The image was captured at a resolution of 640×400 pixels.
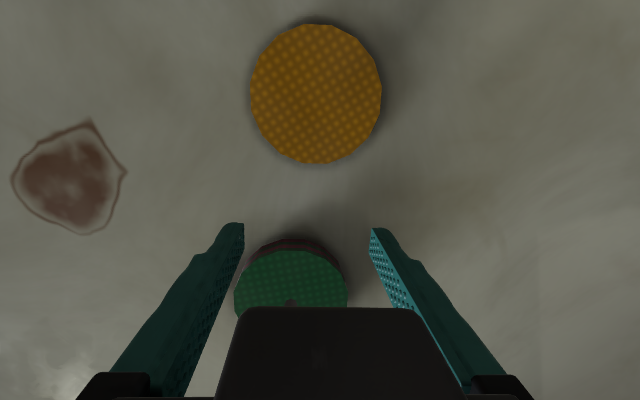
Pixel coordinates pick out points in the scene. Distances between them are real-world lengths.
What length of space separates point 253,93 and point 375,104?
0.272 ft

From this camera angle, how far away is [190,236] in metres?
0.222

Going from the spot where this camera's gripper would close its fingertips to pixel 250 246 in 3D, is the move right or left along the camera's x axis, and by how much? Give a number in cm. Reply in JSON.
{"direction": "left", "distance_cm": 4.9}

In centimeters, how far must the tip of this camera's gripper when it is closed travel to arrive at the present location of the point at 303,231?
5.9

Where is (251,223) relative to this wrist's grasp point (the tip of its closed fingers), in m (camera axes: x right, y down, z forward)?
(-0.047, -0.004, 0.054)

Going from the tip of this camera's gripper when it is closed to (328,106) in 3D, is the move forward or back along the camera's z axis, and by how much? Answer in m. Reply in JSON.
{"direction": "forward", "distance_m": 0.027}

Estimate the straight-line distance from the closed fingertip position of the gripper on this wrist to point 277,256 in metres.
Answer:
0.052

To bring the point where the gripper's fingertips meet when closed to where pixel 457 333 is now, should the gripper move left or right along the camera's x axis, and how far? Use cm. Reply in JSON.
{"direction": "right", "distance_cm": 5.0}

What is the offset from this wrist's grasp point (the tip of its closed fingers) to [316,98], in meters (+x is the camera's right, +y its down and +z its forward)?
(0.005, -0.091, 0.025)

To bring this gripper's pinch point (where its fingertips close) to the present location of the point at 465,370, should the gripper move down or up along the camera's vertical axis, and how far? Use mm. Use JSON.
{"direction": "down", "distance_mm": 23}

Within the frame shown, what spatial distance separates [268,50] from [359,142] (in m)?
0.085

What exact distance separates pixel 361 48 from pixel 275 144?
0.085 metres

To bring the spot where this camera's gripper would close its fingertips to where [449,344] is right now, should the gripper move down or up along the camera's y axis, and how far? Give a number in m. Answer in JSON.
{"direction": "down", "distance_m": 0.021}

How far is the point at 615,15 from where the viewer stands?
19.2 cm

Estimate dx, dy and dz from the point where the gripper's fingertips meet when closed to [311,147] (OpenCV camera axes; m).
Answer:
(0.001, -0.060, 0.034)

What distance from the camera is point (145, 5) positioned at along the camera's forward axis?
175 mm

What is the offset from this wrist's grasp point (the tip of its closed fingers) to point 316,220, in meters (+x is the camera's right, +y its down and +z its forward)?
(0.004, -0.006, 0.057)

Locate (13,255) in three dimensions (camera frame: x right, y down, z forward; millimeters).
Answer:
(-236, 43, 218)

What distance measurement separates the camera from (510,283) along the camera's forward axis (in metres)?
0.252

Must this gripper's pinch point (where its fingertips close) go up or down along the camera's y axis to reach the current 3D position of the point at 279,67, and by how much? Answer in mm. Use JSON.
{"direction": "up", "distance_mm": 109}
